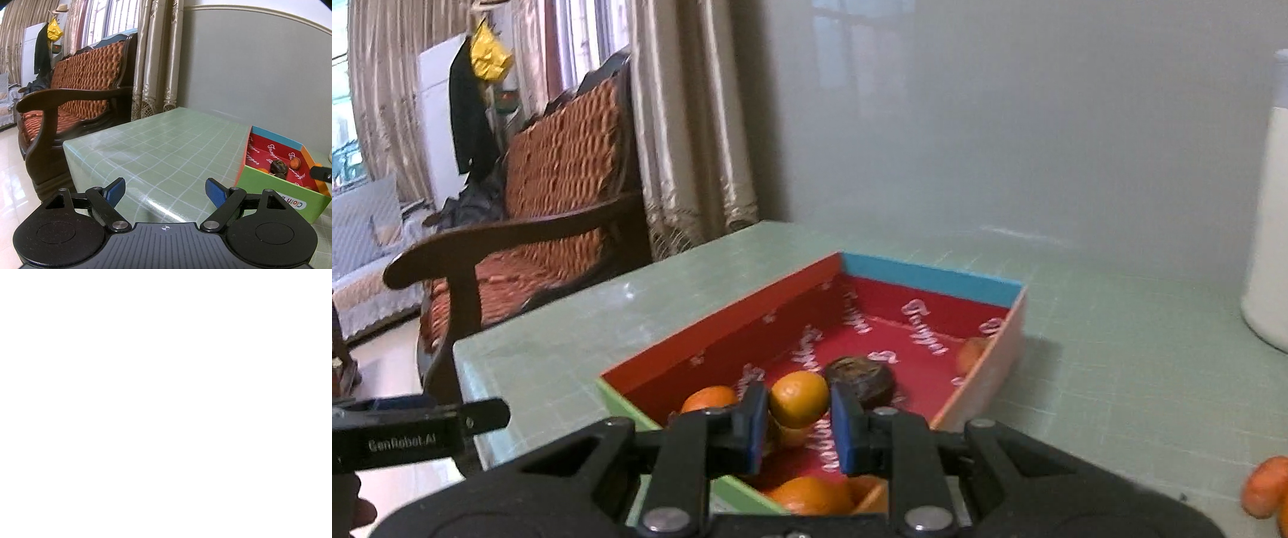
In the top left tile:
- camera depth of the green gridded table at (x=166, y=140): 14.2 in.
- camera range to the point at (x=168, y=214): 6.8 in.
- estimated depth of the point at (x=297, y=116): 17.9 in.
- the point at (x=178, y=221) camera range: 6.5 in.
